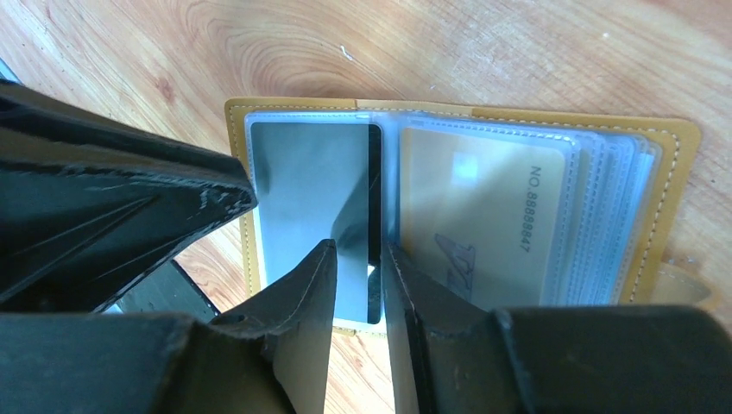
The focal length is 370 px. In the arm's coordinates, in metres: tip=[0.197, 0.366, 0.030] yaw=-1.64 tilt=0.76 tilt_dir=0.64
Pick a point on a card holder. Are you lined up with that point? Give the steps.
Card holder: pixel (623, 157)
Where the gripper would land if lowered vertically: (354, 244)
Gap right in the picture ≈ 0.086 m
Gap up in the picture ≈ 0.044 m
Picture right, in the arm's axes = (cos(yaw), sin(yaw)) = (cos(-1.64), sin(-1.64)) = (-0.069, -0.998)
Picture up, in the arm's axes = (-sin(yaw), cos(yaw)) = (0.998, -0.069)
Move = gap right * picture right + gap up * picture up = 0.086 * (-0.069, -0.998) + 0.044 * (0.998, -0.069) = (0.038, -0.089) m
Target = tip + move = (0.197, 0.366) + (0.038, -0.089) = (0.235, 0.277) m
Length of the move = sqrt(0.038^2 + (-0.089)^2) = 0.097 m
Lined up (within 0.02 m)? 0.097 >= 0.02, so no
